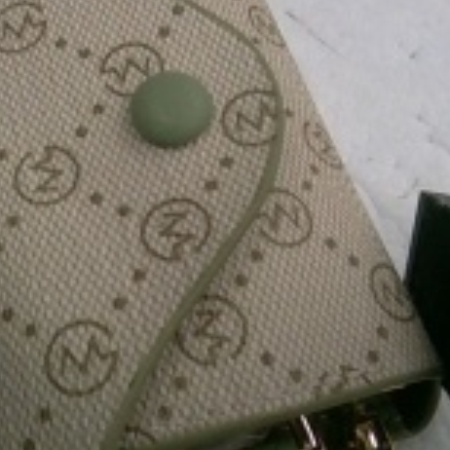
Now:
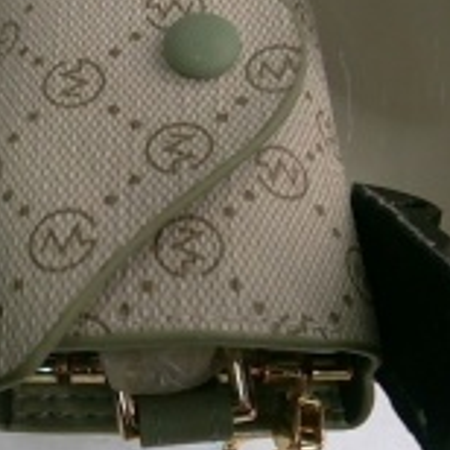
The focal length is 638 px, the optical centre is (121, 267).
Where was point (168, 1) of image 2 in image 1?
moved
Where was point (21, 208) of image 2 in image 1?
moved
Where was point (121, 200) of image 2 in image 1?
moved
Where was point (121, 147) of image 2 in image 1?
moved
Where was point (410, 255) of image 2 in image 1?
on the gripper
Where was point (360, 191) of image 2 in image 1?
on the gripper
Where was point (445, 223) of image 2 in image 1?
on the gripper
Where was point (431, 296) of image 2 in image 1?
on the gripper
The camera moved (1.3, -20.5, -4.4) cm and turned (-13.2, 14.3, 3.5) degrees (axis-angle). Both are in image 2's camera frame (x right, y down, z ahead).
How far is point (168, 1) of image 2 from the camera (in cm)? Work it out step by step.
In image 1: it moved, so can't triangulate
Estimated depth ≈ 10.3 cm
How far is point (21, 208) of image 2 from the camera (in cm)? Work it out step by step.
In image 1: it moved, so can't triangulate
Estimated depth ≈ 9.4 cm
